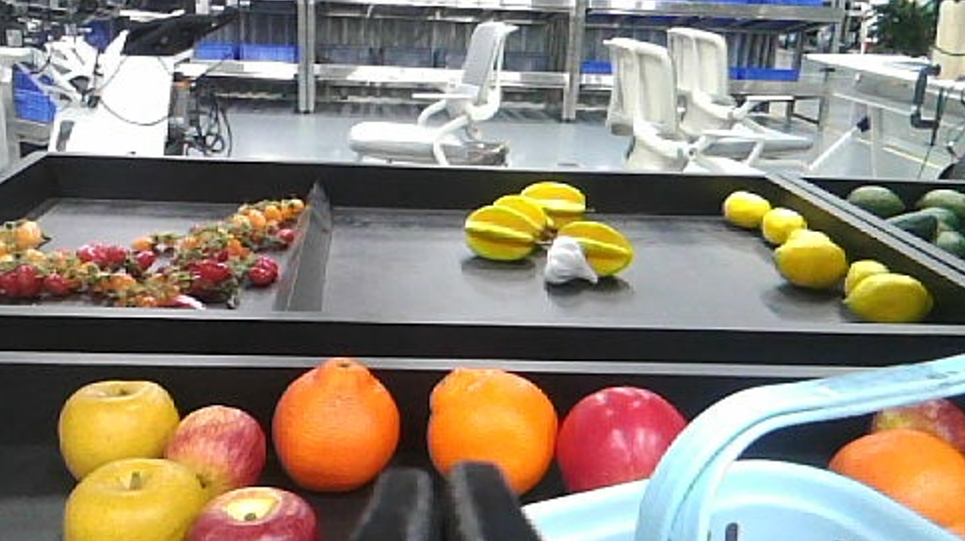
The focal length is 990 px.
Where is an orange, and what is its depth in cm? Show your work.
Pixel: (334, 426)
Edges: (281, 459), (390, 396)
Size in pixels = sqrt((390 - 281)^2 + (459 - 396)^2) = 126 px
Real size: about 8.7 cm
Distance = focal length * real size / size in pixels = 990 * 8.7 / 126 = 68.4 cm
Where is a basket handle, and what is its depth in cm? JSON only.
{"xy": [676, 506], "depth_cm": 27.3}
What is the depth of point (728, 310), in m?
1.122
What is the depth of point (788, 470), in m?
0.448
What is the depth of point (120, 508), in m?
0.560
